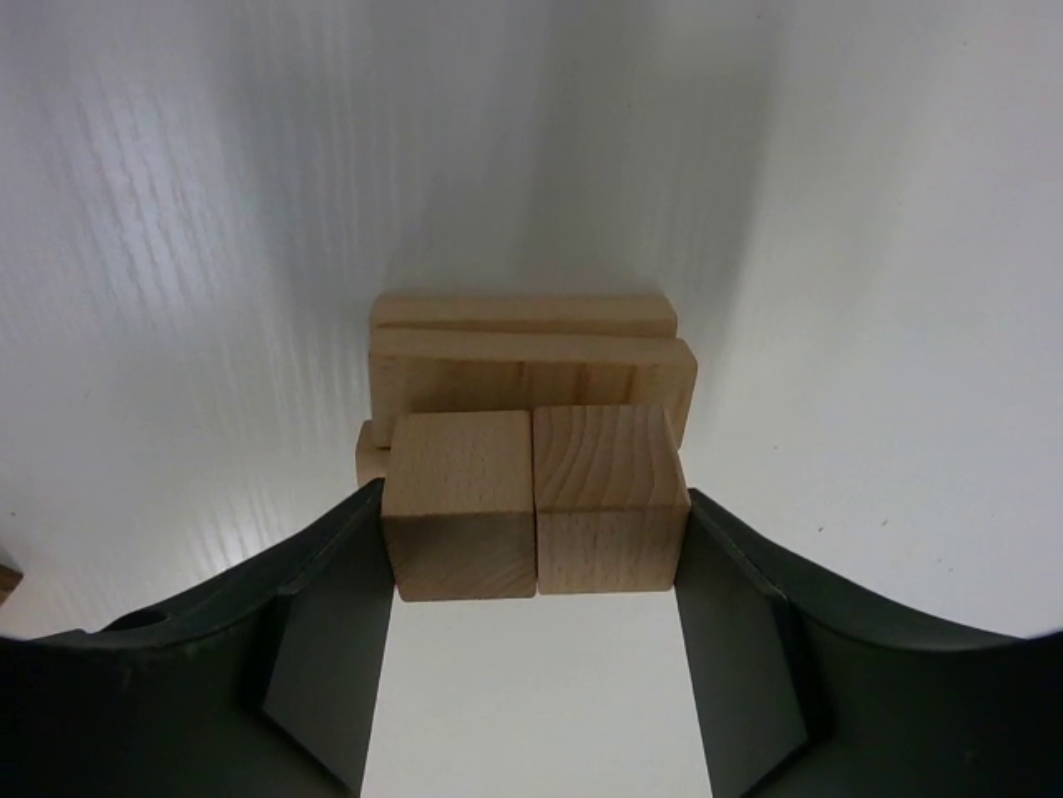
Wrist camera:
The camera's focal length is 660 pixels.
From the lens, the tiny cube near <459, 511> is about 12.6 centimetres away.
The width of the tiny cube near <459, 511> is 2.9 centimetres.
